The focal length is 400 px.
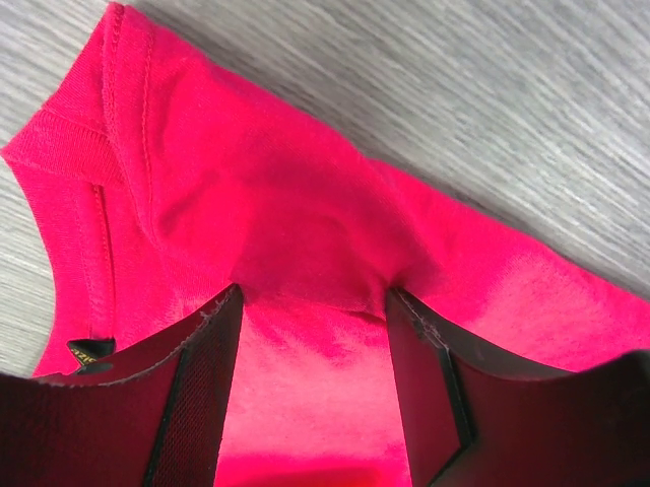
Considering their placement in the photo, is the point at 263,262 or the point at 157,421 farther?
the point at 263,262

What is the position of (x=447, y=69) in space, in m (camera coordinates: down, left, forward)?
(-0.052, -0.036, 0.116)

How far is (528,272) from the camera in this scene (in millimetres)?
145

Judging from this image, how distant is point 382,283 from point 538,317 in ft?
0.221

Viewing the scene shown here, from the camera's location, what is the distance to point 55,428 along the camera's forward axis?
0.157 feet

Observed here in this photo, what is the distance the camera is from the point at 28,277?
14.9 cm

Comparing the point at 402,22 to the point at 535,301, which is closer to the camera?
the point at 402,22

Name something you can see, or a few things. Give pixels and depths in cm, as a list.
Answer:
- dark neck label [89, 349]: 15.6 cm

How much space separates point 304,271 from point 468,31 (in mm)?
90

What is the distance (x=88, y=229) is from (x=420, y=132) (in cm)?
11.6

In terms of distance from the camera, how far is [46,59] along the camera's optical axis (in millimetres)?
113

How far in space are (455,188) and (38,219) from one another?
0.142m

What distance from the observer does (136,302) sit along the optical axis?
15.0cm

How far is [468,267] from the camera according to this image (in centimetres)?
14.3

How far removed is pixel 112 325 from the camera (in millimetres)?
155

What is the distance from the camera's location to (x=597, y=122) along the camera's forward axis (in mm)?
125

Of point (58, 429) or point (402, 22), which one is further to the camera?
point (402, 22)

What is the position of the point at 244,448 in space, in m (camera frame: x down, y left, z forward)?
(0.099, 0.040, 0.192)
